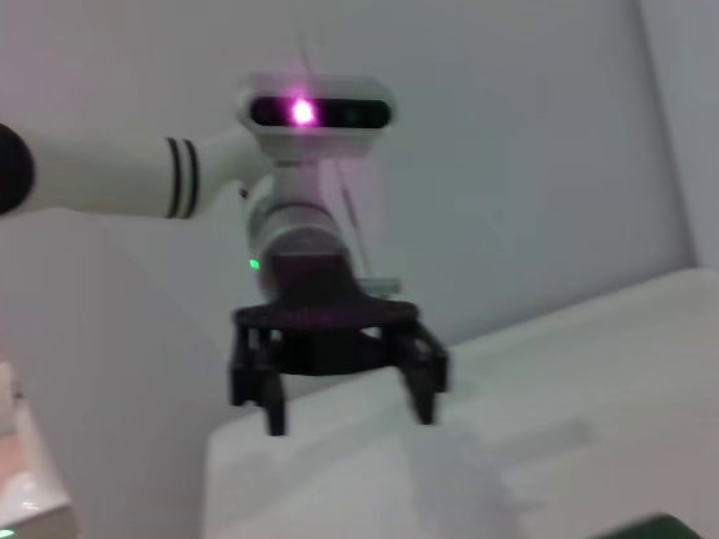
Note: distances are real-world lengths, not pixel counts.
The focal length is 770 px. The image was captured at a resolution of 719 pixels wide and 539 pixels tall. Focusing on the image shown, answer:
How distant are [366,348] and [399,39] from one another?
51.8cm

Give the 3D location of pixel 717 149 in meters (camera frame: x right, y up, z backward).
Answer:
(0.386, 0.130, -0.837)

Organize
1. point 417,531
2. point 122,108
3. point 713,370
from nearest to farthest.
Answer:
point 417,531 → point 713,370 → point 122,108

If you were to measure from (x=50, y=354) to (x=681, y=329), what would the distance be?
2.157ft

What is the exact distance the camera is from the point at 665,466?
52.9 centimetres

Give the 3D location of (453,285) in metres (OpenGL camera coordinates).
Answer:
(0.112, -0.019, -0.919)

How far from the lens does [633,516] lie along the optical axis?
1.594 ft

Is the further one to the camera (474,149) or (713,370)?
(474,149)

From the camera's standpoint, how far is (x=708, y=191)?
88.0 cm

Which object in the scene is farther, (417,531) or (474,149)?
(474,149)

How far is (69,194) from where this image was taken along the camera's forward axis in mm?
471

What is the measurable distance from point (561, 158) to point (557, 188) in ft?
0.114

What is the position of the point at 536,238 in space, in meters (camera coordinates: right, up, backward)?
(0.212, 0.038, -0.927)

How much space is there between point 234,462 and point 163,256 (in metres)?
0.243

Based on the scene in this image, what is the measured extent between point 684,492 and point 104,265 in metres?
0.612

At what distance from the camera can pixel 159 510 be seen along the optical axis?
90.1 centimetres

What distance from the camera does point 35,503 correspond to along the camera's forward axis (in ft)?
7.717

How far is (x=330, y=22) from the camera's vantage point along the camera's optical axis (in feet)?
2.740

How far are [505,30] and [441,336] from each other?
36.0cm

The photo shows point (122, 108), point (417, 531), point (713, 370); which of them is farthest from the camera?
point (122, 108)

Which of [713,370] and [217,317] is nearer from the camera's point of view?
[713,370]

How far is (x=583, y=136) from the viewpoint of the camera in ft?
3.001

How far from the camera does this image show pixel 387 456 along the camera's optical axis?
67.4 centimetres
